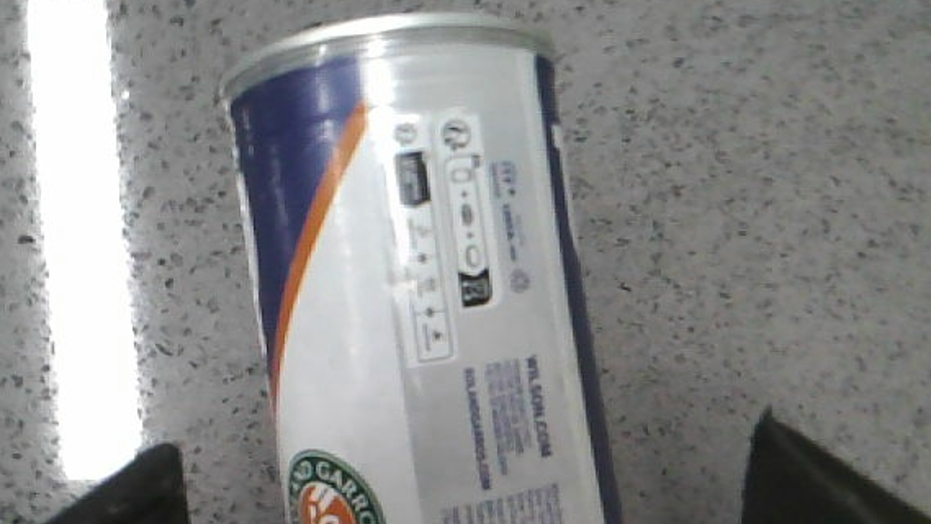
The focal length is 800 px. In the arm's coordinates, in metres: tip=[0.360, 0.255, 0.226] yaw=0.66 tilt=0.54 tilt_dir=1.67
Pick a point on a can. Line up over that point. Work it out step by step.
Can: at (444, 388)
Where the gripper would land: (417, 463)
Error right in the image: about 0.005 m
Error up in the image: about 0.014 m
Image right, in the arm's axes = (cos(yaw), sin(yaw)) = (cos(0.66), sin(0.66)) = (0.790, 0.613)
Image up, in the arm's axes = (-sin(yaw), cos(yaw)) = (-0.613, 0.790)
Move = error right * image right + error up * image up = 0.005 * (0.790, 0.613) + 0.014 * (-0.613, 0.790) = (-0.005, 0.014) m
Goal = tip + move = (0.360, 0.255) + (-0.005, 0.014) = (0.355, 0.269) m
Distance to move = sqrt((-0.005)^2 + 0.014^2) = 0.015 m
Lined up before moving (within 0.02 m)? 0.015 < 0.02, so yes
